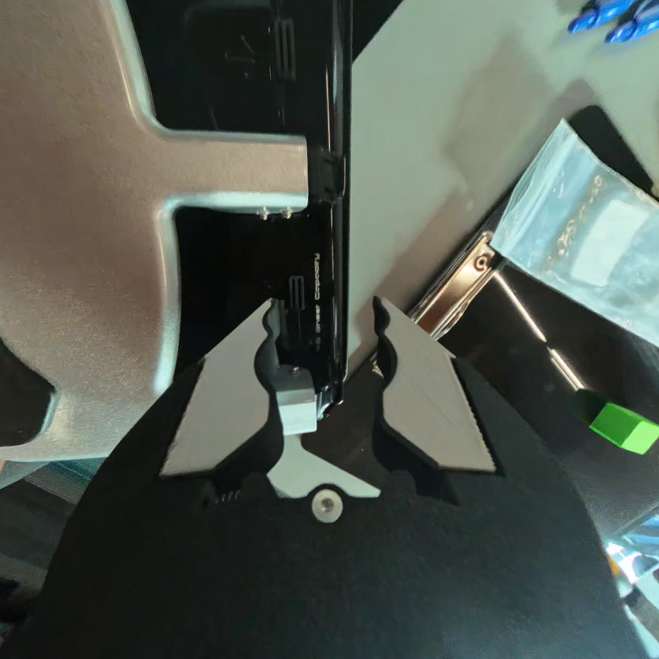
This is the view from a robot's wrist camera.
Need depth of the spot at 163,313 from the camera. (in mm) 112
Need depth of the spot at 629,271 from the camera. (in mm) 193
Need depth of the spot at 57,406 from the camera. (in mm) 113
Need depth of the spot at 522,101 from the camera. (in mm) 161
